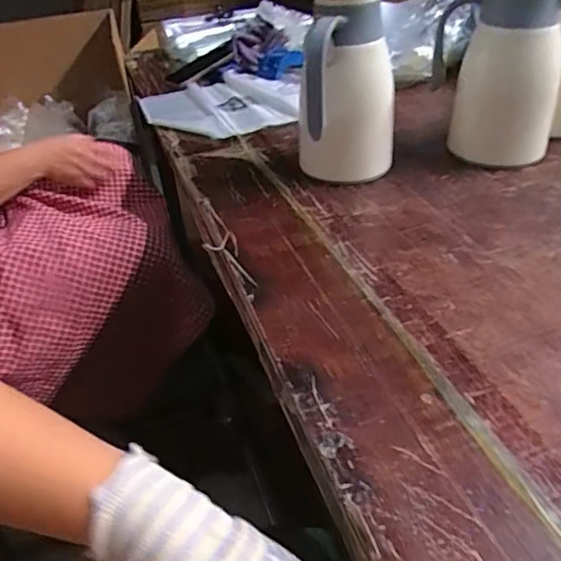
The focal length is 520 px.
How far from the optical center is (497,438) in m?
0.43

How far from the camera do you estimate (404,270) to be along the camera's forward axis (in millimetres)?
593

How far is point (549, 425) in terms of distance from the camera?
17.07 inches

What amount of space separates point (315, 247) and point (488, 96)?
34.9 cm

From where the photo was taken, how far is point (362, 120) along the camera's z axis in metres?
0.70

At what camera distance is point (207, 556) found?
0.24 meters

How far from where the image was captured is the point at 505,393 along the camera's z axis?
459 millimetres

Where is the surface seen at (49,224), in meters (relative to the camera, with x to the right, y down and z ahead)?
(-0.350, -0.086, 0.779)

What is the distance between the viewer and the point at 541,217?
0.66 meters

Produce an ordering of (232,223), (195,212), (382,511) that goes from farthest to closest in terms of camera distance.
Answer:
(195,212), (232,223), (382,511)

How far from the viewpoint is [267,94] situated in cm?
103.0

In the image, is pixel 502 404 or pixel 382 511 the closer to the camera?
pixel 382 511

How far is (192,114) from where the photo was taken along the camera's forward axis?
942 mm

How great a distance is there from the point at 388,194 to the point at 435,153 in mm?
176

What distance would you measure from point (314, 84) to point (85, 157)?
0.44m

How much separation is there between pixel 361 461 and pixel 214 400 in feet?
2.71

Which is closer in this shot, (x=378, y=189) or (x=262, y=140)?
(x=378, y=189)

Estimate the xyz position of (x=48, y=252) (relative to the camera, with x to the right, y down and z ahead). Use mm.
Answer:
(-337, -42, 749)

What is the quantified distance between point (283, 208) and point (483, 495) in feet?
1.41

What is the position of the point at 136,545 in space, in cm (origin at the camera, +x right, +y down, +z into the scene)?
(-6.7, 12.2, 24.7)

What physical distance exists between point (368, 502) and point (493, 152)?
574 mm

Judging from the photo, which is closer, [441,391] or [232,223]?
[441,391]

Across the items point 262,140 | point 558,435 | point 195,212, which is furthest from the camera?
point 262,140
